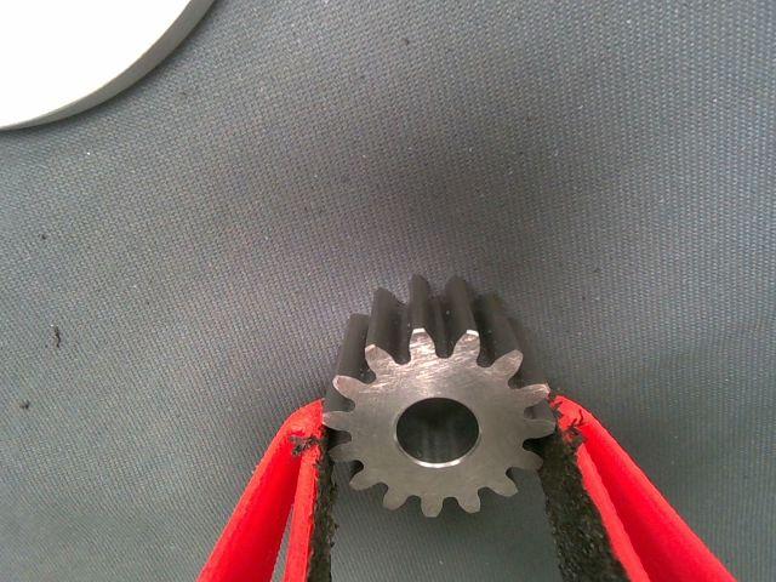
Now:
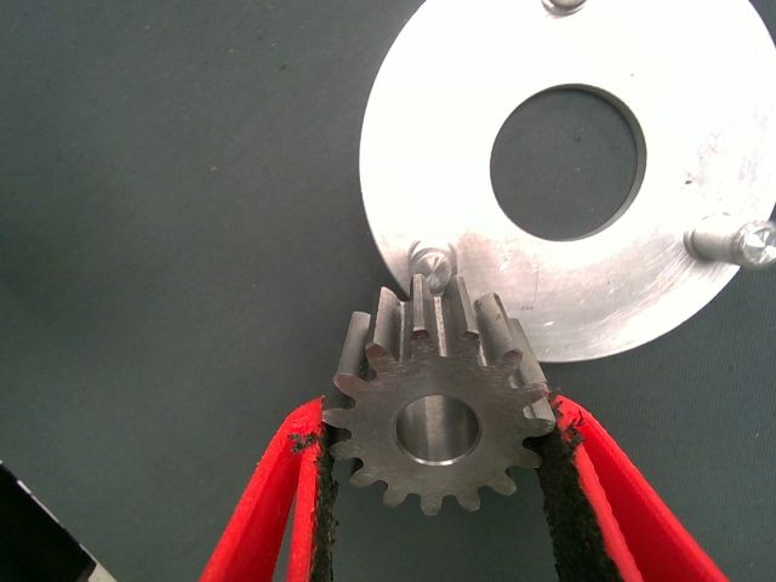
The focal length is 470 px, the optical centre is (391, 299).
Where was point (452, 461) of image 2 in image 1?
moved
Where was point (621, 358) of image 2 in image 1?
[172, 59]
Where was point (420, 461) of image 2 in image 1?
moved
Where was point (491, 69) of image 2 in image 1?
out of view
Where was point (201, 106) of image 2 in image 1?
out of view
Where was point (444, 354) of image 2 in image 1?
moved
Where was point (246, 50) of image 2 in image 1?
out of view
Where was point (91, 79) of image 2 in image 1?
out of view
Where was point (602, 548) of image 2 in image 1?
on the gripper
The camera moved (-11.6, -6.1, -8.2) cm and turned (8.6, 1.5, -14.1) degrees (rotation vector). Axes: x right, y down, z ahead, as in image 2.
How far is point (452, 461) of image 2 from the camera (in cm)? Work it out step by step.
Match in image 1: it moved, so can't triangulate
Depth: about 8.8 cm
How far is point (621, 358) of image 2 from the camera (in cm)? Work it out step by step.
Match in image 1: (172, 59)
Lens distortion: small
Corrected for the turn = (172, 59) rotated by (-8.6, -1.5, 14.1) degrees = (226, 96)
Shift in x = 226 - 621 = -395 px
Pixels from centre = 226 - 391 = -165 px
Depth = (focal length * move right - pixels from centre * move ahead) / shift = (470 * (-11.6) - (-165) * (-8.2)) / (-395) = (-5452 - 1353) / (-395) = -6805 / (-395) = 17.2 cm
